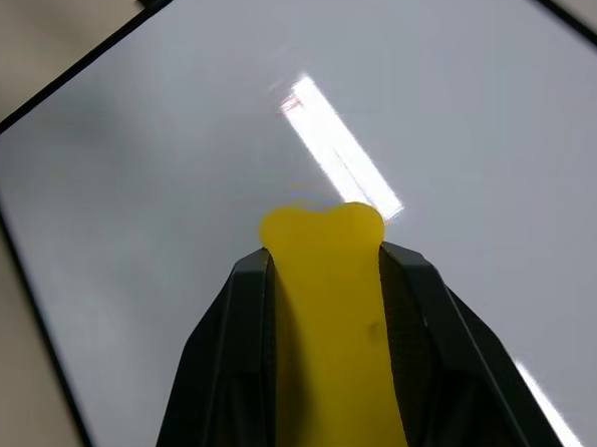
1. Is the distance from the camera to the spot at pixel 437,294 smaller than the distance from the camera to the spot at pixel 118,46? Answer yes or no.
yes
2. What's the depth to the spot at pixel 396,277? Measure in centimetres. Answer in a sentence.
The z-distance from the camera to the spot at pixel 396,277 is 8.2 cm.
3. Which object lies further away from the lens, the eraser @ 330,317 or the spot at pixel 272,407? Answer in a sentence.
Comparing the spot at pixel 272,407 and the eraser @ 330,317, the more distant object is the eraser @ 330,317.
